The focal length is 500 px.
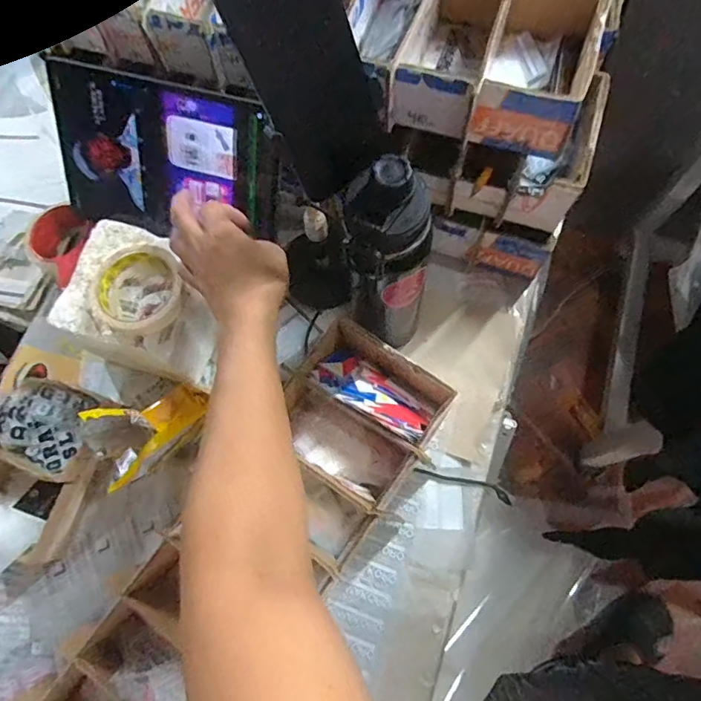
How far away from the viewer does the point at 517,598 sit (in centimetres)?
94.4

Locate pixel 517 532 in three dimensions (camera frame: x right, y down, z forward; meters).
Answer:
(0.334, 0.365, 1.009)

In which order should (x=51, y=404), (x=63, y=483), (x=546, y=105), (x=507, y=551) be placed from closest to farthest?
(x=546, y=105), (x=63, y=483), (x=51, y=404), (x=507, y=551)

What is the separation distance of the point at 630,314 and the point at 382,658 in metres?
0.94

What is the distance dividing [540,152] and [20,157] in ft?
2.45

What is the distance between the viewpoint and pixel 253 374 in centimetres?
38.4

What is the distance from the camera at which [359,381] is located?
1.791 feet

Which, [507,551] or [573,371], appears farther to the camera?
[573,371]

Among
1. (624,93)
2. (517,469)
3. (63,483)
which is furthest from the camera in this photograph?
(517,469)

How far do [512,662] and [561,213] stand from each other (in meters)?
0.79

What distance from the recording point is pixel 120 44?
0.55 meters

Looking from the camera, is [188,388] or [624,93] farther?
[624,93]

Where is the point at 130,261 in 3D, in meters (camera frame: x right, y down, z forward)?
(-0.233, -0.095, 0.532)

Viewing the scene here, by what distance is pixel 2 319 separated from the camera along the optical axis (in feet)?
2.28

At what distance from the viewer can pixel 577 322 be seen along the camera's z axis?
141.1 cm

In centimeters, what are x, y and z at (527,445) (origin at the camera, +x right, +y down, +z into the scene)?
(47.4, 25.3, 134.6)

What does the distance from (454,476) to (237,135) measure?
0.42 meters

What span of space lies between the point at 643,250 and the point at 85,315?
1300mm

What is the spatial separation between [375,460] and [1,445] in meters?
0.42

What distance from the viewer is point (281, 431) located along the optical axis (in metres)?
0.38

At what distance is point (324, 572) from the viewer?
1.520ft

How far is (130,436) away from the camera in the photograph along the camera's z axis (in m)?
0.54

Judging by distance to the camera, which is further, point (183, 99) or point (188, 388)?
point (188, 388)
